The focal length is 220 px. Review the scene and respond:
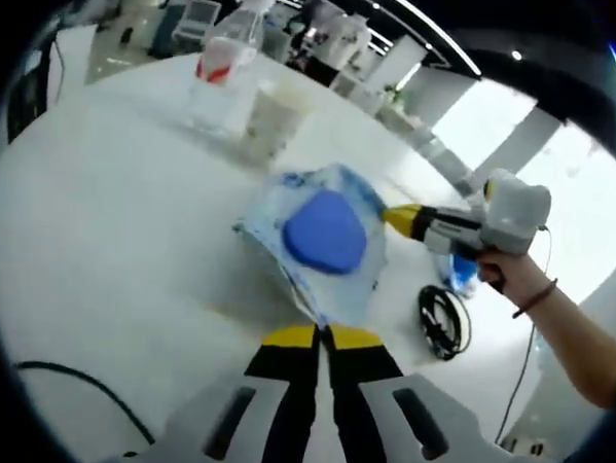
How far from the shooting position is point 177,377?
3.43 inches

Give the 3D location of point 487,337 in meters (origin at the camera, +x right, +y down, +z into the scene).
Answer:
(0.363, 0.221, 0.291)

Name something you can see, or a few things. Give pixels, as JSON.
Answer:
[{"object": "coiled black cable", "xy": [441, 321]}]

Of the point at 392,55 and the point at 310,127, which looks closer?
the point at 310,127

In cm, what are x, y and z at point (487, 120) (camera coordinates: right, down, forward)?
(288.1, -181.0, 228.0)

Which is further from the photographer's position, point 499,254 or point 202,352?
point 499,254

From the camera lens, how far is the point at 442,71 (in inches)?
134.84

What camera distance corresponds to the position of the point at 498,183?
143 millimetres

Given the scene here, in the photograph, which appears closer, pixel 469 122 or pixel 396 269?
pixel 396 269

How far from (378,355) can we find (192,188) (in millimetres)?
184

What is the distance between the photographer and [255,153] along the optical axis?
0.735 feet

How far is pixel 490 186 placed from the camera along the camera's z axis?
15.5 cm

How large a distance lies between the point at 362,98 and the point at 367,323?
10.089 ft

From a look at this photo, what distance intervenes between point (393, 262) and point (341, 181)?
0.393ft

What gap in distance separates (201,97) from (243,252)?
17.5cm

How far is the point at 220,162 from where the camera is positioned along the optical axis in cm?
20.8

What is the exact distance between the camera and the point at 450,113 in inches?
122.20

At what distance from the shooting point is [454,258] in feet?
1.044
